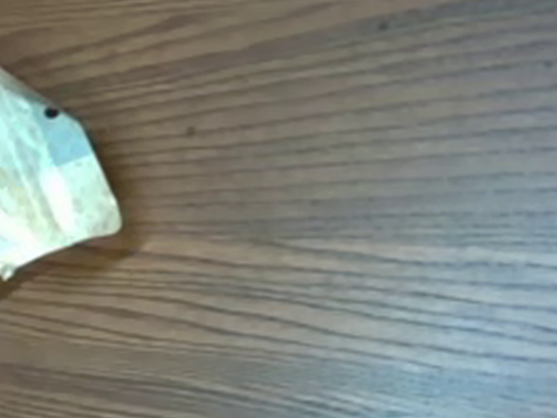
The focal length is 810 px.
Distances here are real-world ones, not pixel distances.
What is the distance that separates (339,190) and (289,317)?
0.063m

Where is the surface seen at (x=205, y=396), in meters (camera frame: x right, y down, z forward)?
(-0.035, 0.089, 0.377)

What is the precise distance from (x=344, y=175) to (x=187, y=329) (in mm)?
105

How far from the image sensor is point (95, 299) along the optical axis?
40.6 centimetres

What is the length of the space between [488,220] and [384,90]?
0.078 m

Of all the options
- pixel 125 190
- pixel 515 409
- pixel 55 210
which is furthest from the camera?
pixel 125 190

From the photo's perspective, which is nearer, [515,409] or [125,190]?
[515,409]

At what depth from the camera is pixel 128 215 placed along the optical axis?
0.412m

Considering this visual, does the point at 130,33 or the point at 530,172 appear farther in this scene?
the point at 130,33

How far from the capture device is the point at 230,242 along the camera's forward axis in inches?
15.49

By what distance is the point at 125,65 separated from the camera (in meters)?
0.436

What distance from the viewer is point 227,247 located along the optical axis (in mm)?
393

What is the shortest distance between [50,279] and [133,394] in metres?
0.078

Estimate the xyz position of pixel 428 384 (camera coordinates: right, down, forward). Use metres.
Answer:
(0.063, 0.075, 0.353)

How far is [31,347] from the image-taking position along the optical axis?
1.345 feet

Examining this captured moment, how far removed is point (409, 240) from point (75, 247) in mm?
170

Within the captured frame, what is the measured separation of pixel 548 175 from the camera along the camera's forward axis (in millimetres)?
362

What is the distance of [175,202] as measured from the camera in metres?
0.407

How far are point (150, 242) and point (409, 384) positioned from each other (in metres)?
0.143

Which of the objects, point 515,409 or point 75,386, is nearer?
point 515,409

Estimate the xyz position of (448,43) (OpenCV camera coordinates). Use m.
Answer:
(0.076, -0.075, 0.389)

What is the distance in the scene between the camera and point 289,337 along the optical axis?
374mm

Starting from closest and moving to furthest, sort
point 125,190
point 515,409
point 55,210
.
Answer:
point 515,409
point 55,210
point 125,190
